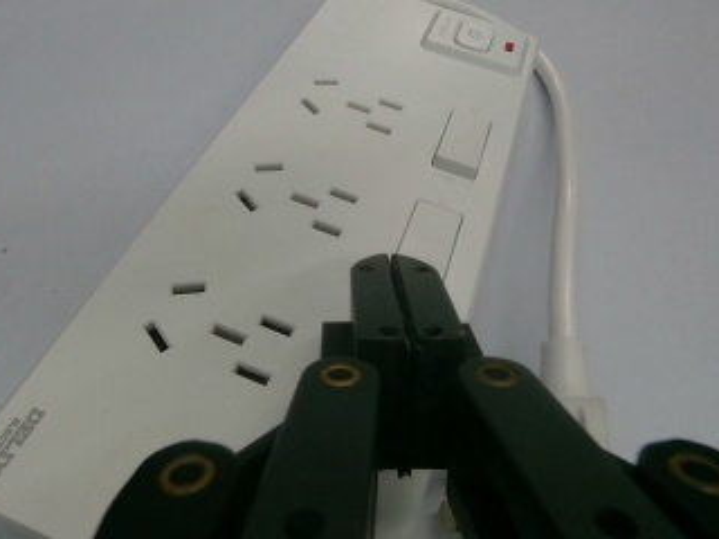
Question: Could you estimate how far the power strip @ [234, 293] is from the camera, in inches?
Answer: around 4.7 inches

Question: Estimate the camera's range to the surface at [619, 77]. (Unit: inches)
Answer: around 9.2 inches

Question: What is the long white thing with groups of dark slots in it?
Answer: A power strip

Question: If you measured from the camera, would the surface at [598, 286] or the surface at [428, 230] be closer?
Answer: the surface at [428, 230]

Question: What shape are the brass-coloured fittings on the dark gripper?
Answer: Round, like rings

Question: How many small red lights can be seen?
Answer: One

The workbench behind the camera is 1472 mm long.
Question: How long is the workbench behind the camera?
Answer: 1472 mm

